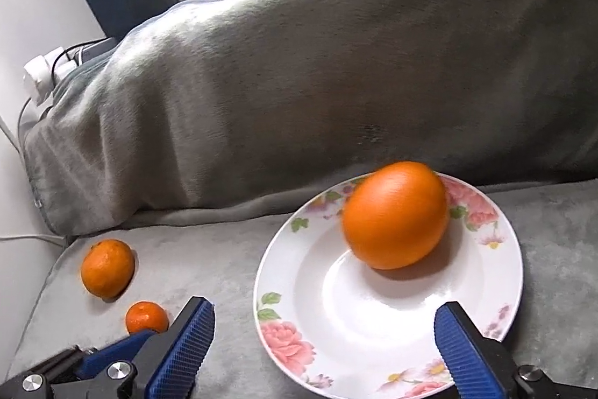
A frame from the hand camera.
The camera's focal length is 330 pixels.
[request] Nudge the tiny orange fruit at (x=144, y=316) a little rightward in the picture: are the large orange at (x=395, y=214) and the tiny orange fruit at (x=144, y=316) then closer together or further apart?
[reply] closer together
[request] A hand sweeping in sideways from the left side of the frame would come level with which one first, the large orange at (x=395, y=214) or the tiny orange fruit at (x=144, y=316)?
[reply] the tiny orange fruit
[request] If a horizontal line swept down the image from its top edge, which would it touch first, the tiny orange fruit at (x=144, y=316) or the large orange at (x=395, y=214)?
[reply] the large orange
